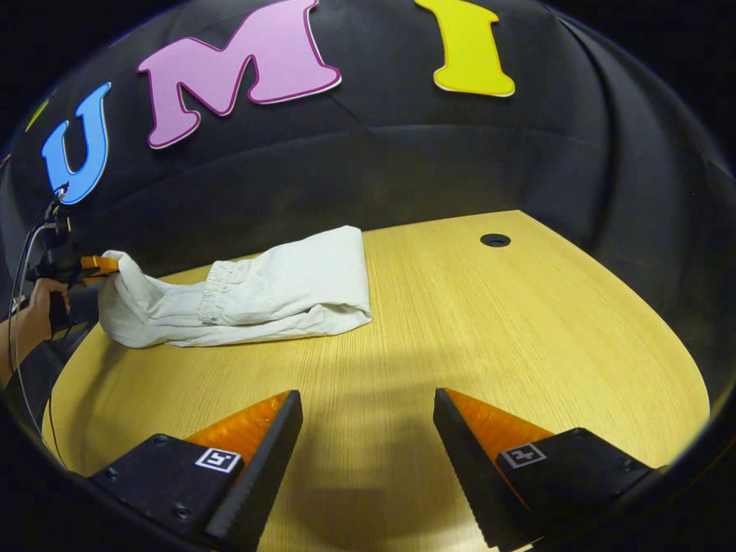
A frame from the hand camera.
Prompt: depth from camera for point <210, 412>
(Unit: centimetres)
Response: About 21.2 cm from the camera.

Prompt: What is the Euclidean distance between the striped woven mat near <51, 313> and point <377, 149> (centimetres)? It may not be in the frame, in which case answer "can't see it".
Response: can't see it

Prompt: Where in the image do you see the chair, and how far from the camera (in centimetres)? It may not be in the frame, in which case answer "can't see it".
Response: can't see it

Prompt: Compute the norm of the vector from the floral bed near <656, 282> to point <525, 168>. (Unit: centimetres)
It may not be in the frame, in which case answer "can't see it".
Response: can't see it

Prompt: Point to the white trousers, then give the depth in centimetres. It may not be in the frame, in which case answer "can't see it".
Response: <263, 294>, 32.5 cm

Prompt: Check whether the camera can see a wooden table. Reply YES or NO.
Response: YES

